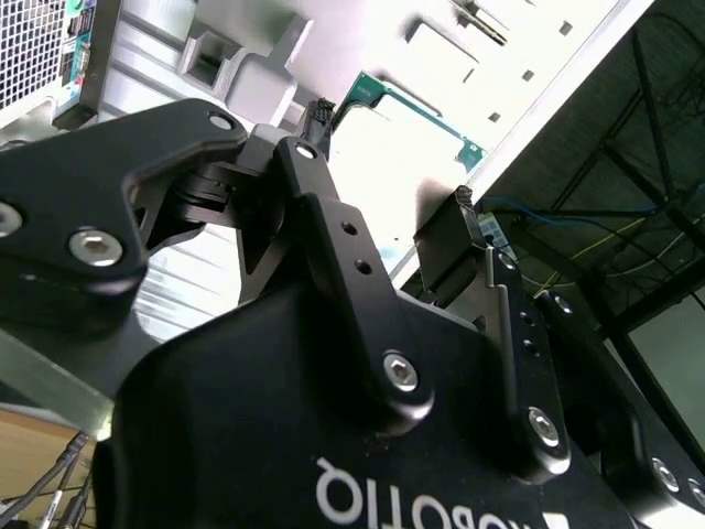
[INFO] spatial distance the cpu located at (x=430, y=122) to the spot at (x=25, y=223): 0.116 m
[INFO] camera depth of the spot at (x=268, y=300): 0.080 m
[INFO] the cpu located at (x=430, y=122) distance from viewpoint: 0.142 m
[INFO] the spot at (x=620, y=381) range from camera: 0.108 m
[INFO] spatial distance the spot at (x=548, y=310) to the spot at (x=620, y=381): 0.025 m
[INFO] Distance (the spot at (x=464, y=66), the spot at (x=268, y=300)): 0.311 m
